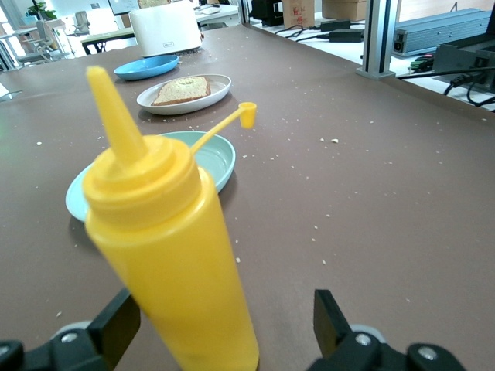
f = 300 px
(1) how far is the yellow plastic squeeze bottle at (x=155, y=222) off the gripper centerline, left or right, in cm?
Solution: 1.8cm to the left.
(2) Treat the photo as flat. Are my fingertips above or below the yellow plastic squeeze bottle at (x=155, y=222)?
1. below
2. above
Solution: 1
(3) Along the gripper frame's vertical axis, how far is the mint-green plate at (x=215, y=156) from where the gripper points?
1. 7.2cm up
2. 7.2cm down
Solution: 1
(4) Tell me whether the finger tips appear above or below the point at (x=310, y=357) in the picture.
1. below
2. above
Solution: 2
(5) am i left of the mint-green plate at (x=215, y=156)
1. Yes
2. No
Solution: 2
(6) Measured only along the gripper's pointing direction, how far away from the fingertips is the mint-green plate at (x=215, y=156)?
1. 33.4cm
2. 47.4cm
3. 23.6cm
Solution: 3
